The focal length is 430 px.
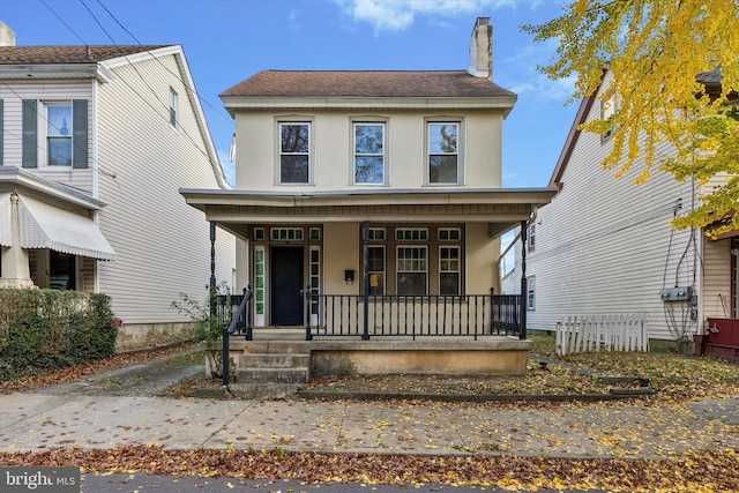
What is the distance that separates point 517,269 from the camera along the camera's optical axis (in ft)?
79.4

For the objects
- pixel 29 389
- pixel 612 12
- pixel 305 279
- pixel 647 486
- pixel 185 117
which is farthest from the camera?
pixel 185 117

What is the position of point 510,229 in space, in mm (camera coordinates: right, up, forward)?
(3169, 388, 9617)

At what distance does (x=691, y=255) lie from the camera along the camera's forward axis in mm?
10906

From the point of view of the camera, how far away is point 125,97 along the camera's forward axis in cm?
1233

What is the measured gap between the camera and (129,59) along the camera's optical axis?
1241 cm

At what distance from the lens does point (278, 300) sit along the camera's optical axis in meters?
10.5

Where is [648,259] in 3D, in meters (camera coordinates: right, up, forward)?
(8.08, -0.37, 12.44)

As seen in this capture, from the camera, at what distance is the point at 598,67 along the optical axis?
17.1ft

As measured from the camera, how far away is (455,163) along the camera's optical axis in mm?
10750

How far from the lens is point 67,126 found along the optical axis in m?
11.1

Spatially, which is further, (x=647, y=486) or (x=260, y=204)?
(x=260, y=204)

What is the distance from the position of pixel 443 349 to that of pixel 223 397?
3.84 m

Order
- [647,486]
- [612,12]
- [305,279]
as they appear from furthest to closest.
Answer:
[305,279]
[612,12]
[647,486]

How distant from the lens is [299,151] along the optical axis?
10711 millimetres

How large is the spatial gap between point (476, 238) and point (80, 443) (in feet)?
27.3

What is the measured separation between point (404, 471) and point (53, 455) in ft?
11.9

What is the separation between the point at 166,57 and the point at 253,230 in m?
8.58

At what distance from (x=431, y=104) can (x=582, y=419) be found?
7690mm

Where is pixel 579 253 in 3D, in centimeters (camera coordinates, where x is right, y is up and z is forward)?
(805, -27, 1650)

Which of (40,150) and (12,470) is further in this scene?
(40,150)

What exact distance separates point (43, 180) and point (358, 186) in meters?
6.79

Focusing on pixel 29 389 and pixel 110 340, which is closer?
pixel 29 389
